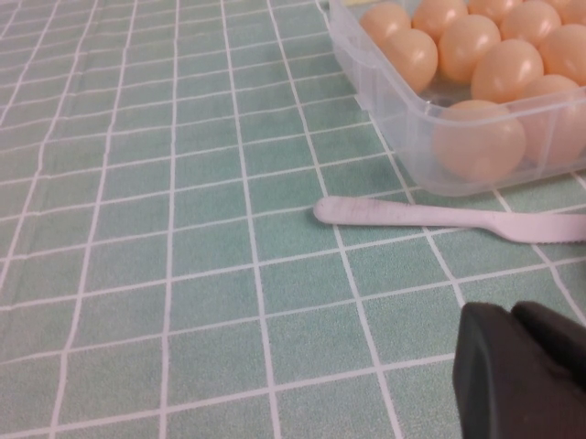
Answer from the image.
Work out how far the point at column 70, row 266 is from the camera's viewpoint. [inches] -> 12.7 inches.
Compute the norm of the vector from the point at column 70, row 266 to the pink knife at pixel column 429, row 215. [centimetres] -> 20.7 centimetres.
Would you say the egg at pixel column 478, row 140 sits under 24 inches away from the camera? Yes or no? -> Yes.
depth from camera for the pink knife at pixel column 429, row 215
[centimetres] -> 30.9 centimetres.
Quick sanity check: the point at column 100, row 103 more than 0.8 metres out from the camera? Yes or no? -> No.
